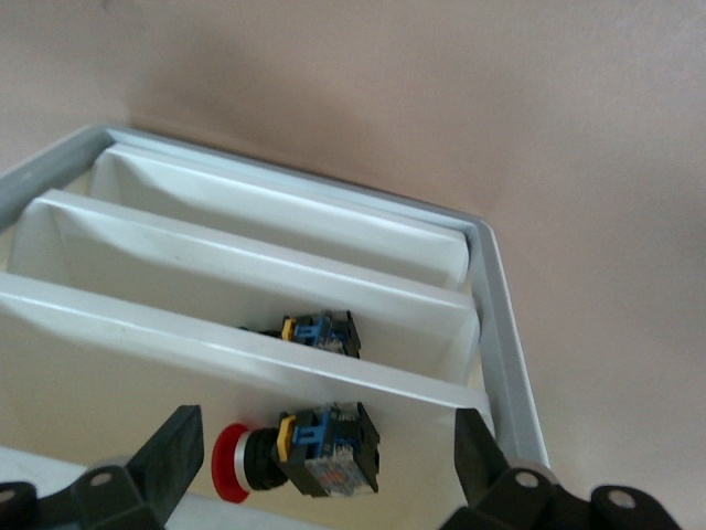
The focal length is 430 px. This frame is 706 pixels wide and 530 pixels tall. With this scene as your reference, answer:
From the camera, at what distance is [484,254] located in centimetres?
27.0

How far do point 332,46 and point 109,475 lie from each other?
236mm

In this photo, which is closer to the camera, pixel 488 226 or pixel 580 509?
pixel 580 509

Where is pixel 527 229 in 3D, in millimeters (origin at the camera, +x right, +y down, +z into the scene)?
(122, -29, 303)

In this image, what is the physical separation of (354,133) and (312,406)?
0.566 feet

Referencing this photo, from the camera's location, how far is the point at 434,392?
0.616ft

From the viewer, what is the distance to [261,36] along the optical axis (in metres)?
0.251

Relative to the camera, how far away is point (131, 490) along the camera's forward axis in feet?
0.326

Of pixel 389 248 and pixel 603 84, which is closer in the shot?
pixel 603 84

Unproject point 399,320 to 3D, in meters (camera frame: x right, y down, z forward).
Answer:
(0.026, 0.030, 0.252)

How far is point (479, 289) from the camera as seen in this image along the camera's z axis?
0.255 meters

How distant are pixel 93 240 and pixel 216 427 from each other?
0.129 metres

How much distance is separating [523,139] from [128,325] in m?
0.241

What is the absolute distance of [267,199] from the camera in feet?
0.964

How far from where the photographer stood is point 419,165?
0.937 feet

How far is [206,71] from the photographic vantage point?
0.268m

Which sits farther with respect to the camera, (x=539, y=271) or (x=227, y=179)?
(x=539, y=271)

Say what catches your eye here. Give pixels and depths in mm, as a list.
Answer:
- red-capped push-button (237, 464): 208 mm
- pulled-out drawer (419, 382): 190 mm
